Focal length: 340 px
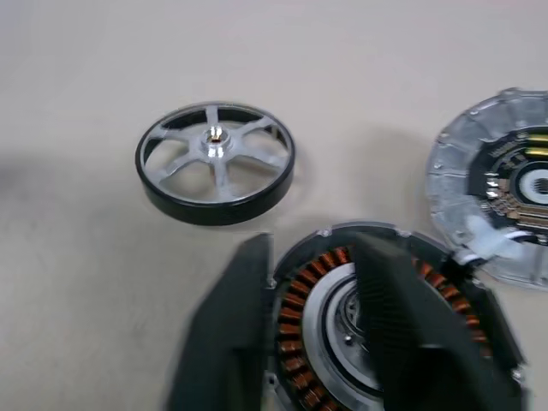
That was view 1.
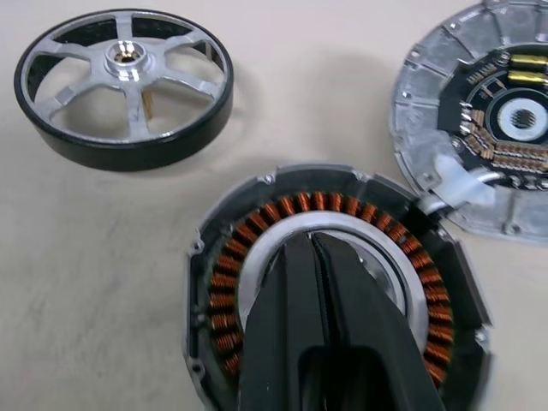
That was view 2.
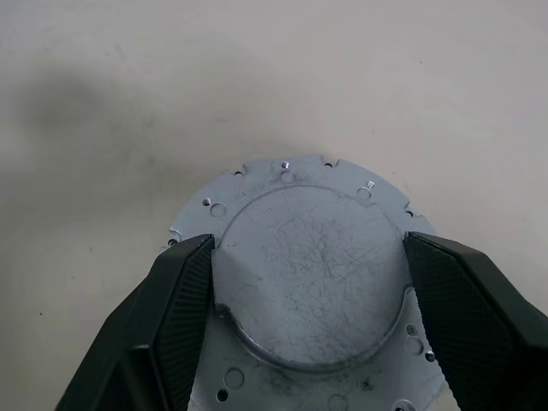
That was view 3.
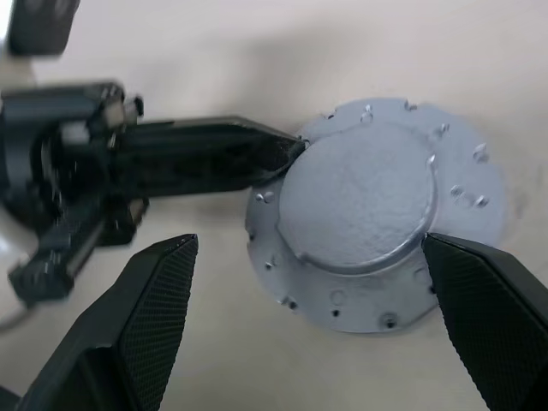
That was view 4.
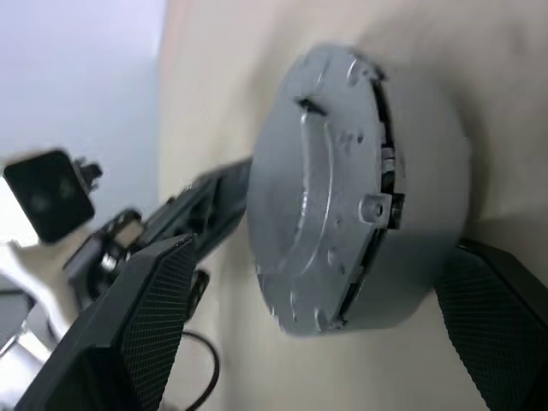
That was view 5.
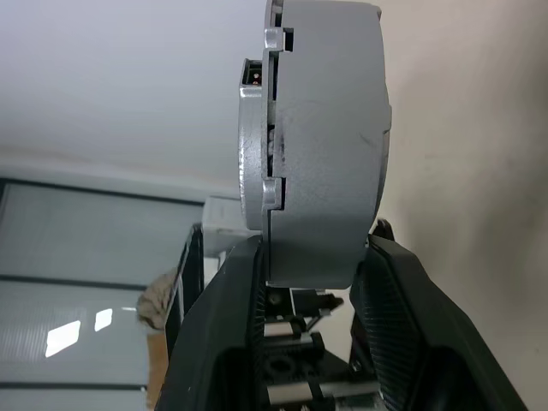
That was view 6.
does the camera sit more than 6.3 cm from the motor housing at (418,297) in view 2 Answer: Yes
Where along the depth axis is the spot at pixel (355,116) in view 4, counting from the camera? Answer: From where the picture was taken, the spot at pixel (355,116) in view 4 is about 14.2 cm away.
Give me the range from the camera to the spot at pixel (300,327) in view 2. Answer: The picture puts the spot at pixel (300,327) in view 2 at a depth of 6.1 cm.
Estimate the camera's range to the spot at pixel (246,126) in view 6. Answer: The z-distance from the camera to the spot at pixel (246,126) in view 6 is 8.0 cm.
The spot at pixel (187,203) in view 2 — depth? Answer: Along the camera's viewing axis, the spot at pixel (187,203) in view 2 is 13.5 cm out.
